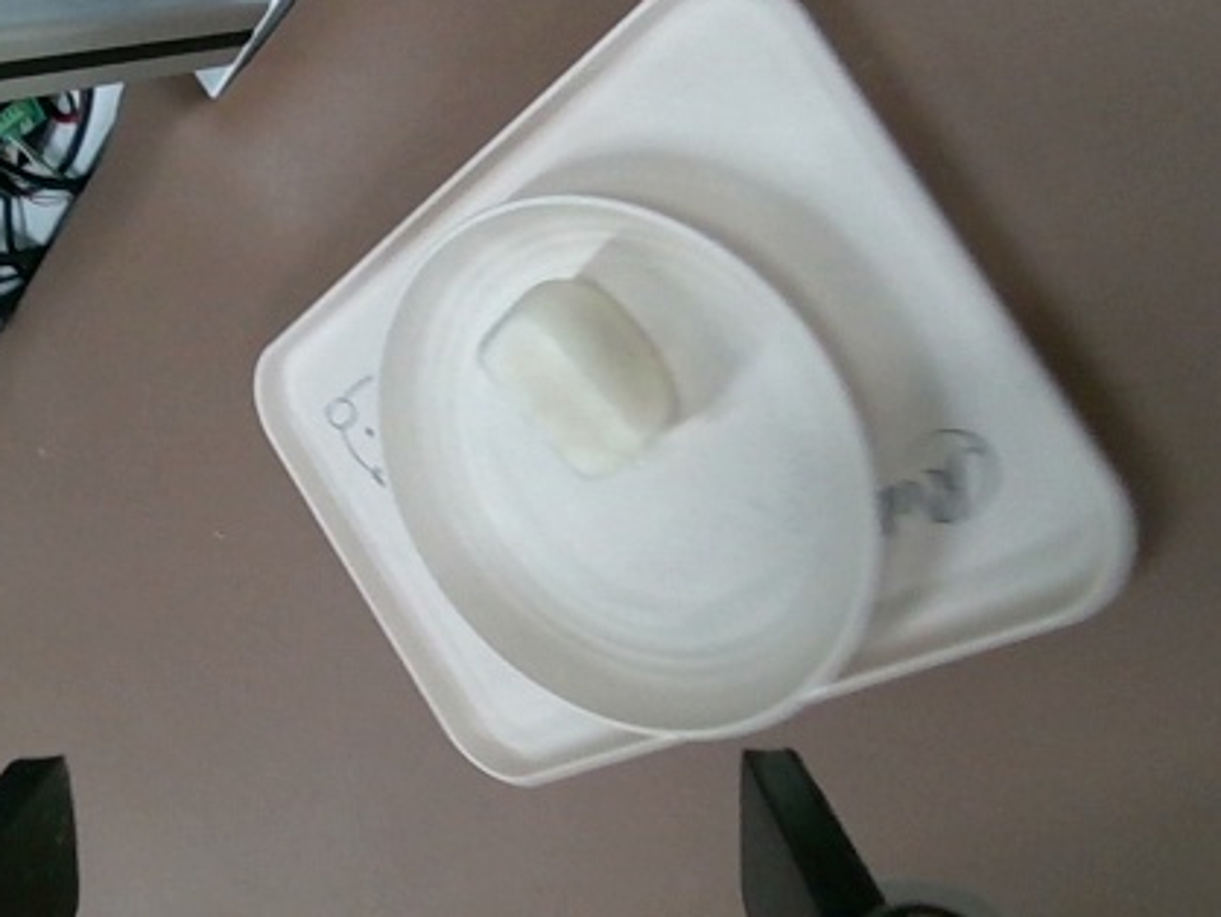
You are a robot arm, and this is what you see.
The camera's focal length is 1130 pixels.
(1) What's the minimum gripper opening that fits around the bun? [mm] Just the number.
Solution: 66
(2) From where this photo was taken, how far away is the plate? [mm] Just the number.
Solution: 401
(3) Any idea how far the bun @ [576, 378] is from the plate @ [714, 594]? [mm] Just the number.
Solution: 93
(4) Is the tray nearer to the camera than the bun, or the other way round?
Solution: tray
